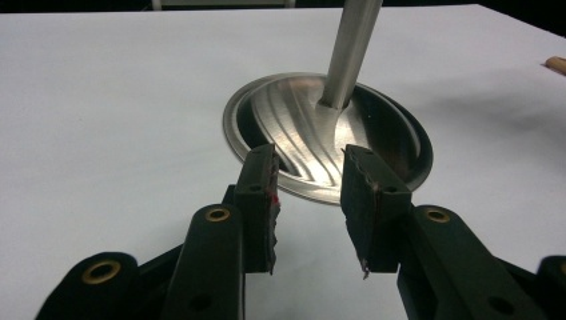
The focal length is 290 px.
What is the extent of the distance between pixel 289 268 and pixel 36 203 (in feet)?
0.398

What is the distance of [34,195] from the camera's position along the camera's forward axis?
0.451 ft

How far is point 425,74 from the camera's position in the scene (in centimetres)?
30.0

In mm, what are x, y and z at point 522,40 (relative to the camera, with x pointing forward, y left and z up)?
(440, -366, 184)

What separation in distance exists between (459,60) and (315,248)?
1.072 feet

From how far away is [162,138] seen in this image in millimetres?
179

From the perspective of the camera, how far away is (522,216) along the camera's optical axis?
0.169 metres

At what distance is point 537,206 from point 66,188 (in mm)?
267

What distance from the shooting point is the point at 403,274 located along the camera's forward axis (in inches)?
2.90

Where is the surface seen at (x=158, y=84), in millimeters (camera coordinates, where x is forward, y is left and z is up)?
(221, 96, 58)

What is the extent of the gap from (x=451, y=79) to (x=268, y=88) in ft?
0.667

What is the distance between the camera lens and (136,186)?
0.149m

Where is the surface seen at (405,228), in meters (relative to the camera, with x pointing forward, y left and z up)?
(0.074, -0.031, -0.018)

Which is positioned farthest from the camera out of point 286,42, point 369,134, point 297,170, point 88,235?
point 286,42

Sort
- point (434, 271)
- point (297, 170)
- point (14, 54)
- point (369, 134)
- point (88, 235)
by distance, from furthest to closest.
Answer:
point (14, 54) > point (369, 134) > point (297, 170) > point (88, 235) > point (434, 271)

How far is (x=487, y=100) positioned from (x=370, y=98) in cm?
13.1

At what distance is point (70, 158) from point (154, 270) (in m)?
0.132

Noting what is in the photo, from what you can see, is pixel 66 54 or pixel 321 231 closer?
pixel 321 231

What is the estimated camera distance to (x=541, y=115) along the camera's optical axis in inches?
10.48

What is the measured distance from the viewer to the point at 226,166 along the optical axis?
16.8 cm

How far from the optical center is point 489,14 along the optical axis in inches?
21.18

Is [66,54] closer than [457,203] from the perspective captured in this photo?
No
